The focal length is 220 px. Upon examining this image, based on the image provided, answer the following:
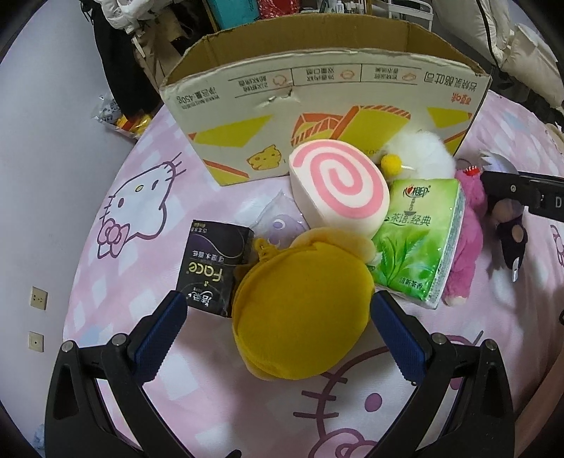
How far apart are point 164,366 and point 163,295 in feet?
0.211

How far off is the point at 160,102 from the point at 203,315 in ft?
3.393

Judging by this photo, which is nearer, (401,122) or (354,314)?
(354,314)

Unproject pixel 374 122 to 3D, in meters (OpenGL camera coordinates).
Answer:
(0.069, 0.078, -0.132)

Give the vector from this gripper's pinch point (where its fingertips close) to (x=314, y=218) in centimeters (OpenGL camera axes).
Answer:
(2.3, 4.1, -0.7)

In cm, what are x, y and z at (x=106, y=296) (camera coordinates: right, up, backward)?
(-19.3, -7.6, -17.9)

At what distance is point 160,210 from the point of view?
20.6 centimetres

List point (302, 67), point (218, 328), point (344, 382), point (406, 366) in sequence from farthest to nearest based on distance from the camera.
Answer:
point (218, 328) > point (344, 382) > point (302, 67) > point (406, 366)

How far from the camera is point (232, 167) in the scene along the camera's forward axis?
0.174 metres

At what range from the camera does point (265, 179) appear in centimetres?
19.4

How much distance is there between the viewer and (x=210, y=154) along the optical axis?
0.516 feet

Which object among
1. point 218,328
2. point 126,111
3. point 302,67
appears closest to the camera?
point 302,67

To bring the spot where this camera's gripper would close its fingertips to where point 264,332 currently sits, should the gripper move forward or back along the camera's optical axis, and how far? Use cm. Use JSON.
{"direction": "back", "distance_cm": 2.5}

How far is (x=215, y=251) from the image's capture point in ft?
0.471

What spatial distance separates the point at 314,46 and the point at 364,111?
14.0 cm

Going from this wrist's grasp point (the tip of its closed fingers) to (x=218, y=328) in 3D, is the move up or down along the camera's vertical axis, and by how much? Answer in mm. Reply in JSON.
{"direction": "down", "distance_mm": 40}

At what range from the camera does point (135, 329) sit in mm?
67

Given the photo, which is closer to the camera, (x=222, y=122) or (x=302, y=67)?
(x=302, y=67)

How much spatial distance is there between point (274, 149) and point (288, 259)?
91mm

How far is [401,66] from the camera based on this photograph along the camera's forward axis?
86 millimetres

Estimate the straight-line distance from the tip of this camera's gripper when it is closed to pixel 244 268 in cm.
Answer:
2.5

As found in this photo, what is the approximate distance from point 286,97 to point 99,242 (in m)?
0.292

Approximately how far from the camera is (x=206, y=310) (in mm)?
133

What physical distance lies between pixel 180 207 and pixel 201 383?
0.533 ft

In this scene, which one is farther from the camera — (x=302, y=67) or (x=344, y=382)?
(x=344, y=382)

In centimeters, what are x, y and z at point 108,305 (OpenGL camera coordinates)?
(-18.7, -8.4, -17.3)

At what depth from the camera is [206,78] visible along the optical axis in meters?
0.096
